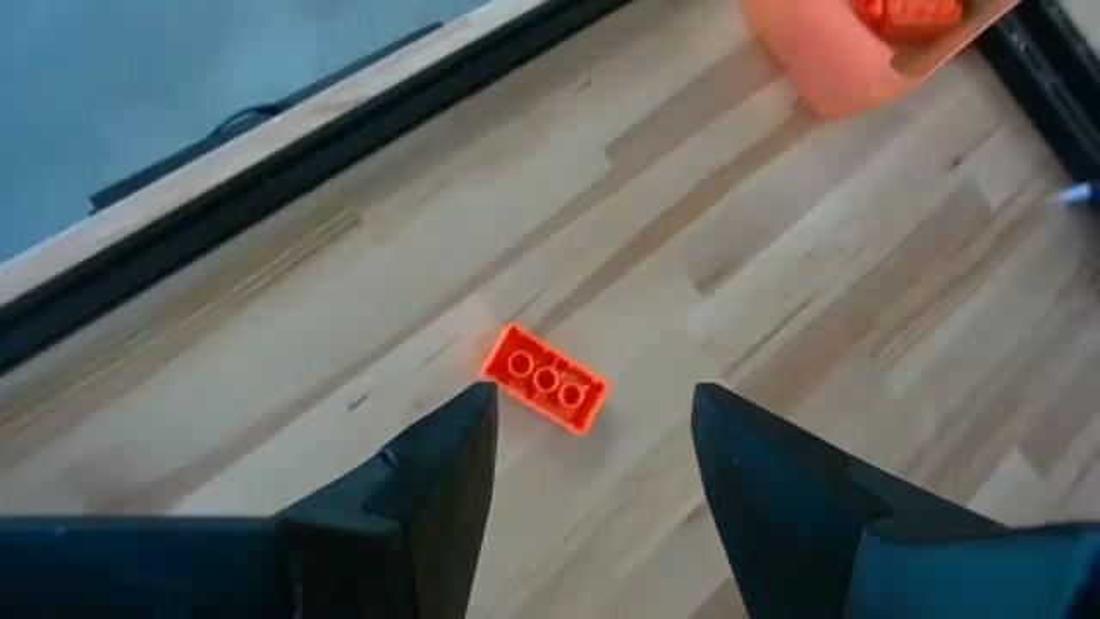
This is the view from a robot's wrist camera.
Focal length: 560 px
Give an estimate of the overall length of the red-orange block seen at column 552, row 384.
[A] 6.7 cm
[B] 14.0 cm
-> A
Could you estimate how far the orange bin is from the camera?
[A] 17.8 cm
[B] 71.8 cm
[C] 35.7 cm
-> C
Find the true width of the red-orange block seen at column 552, row 384.
[A] 3.2 cm
[B] 1.6 cm
-> A
What distance separates the red-orange block seen at column 552, row 384 from the camera?
[A] 30.0 cm
[B] 18.0 cm
-> A
